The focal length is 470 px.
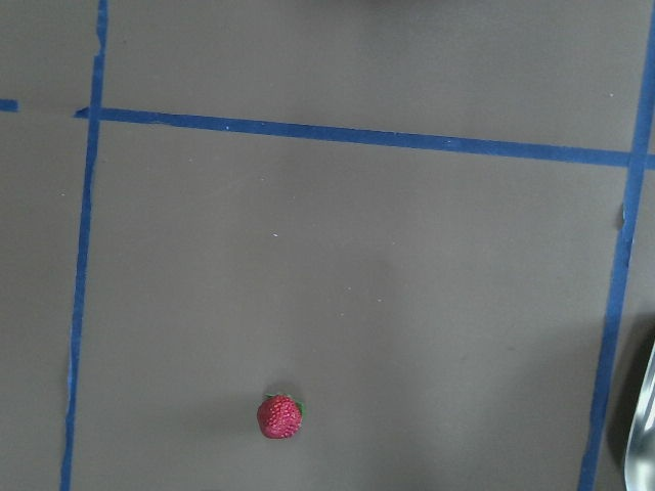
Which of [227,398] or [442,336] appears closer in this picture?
[442,336]

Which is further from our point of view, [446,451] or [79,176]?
[79,176]

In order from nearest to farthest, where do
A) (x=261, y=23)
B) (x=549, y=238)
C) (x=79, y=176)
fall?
(x=549, y=238), (x=261, y=23), (x=79, y=176)

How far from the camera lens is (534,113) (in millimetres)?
320

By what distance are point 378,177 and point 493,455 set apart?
0.215 meters

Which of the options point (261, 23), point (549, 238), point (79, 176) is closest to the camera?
point (549, 238)

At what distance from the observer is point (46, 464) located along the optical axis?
399 mm

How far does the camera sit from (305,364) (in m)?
0.357

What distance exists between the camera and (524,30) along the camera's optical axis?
1.046 feet

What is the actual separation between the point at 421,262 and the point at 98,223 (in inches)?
10.07

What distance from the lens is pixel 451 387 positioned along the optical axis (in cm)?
33.9

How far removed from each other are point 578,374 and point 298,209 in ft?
0.747

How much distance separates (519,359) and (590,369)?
46mm

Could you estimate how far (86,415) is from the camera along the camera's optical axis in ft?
1.281

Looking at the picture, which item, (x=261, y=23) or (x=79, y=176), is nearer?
(x=261, y=23)

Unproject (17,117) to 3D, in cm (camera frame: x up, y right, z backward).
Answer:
(10.4, -25.5, -38.7)

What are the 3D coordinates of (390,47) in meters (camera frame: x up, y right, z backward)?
(0.139, 0.044, -0.334)

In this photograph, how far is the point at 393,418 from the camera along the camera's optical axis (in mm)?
348

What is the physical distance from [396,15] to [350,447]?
316mm

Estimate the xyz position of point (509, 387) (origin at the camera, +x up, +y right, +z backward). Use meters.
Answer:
(-0.101, 0.127, -0.333)

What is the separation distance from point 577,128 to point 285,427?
0.287m

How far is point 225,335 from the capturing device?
36.7 centimetres

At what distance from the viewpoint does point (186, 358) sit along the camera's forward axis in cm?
37.3
